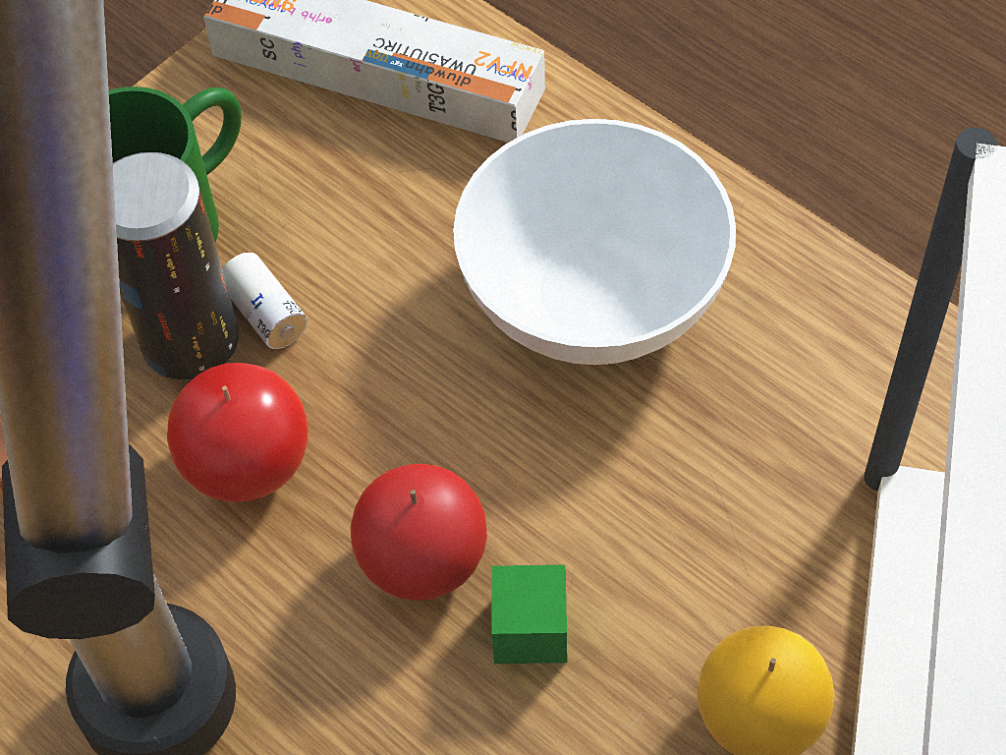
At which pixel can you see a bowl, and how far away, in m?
[594, 240], 1.024 m

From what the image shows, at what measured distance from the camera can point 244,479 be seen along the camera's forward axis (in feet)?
2.981

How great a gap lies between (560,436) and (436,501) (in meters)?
0.109

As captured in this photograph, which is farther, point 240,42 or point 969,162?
point 240,42

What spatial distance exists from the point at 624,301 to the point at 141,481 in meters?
0.337

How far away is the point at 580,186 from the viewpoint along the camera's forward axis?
3.352 ft

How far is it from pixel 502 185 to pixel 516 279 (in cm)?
5.1

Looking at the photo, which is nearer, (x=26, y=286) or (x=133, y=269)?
(x=26, y=286)

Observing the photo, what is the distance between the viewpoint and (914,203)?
2160 millimetres

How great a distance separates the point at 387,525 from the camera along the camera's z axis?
2.873ft

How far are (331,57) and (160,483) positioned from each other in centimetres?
27.3

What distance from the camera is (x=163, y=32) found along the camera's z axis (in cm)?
233.7

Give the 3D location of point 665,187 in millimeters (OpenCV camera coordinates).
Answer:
(88, -103, 1008)

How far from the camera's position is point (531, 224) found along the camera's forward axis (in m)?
1.019

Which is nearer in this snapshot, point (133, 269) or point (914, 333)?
point (914, 333)

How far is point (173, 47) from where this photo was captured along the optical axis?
232.3cm

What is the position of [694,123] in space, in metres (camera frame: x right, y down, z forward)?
(0.229, -0.305, 2.233)

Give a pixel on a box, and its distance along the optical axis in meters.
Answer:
[386,59], 1.059 meters

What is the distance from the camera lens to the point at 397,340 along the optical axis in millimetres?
1000
